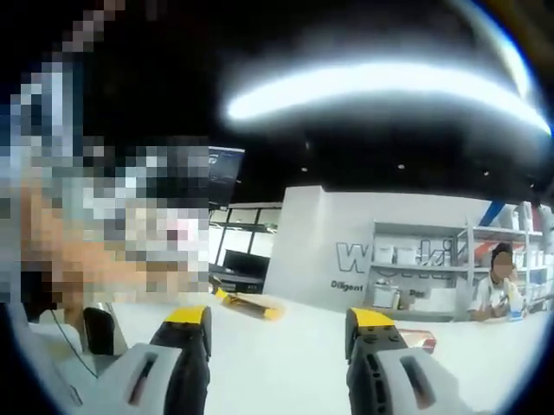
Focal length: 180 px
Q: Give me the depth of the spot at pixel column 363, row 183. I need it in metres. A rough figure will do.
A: 2.90 m
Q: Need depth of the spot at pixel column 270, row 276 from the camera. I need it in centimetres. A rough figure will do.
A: 326 cm
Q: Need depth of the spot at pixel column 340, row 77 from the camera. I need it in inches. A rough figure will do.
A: 47 in
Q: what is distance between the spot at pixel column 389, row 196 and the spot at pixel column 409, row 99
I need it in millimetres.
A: 1813 mm
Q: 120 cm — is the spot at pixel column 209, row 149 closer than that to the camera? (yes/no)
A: Yes
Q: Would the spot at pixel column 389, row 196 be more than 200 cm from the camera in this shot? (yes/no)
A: Yes
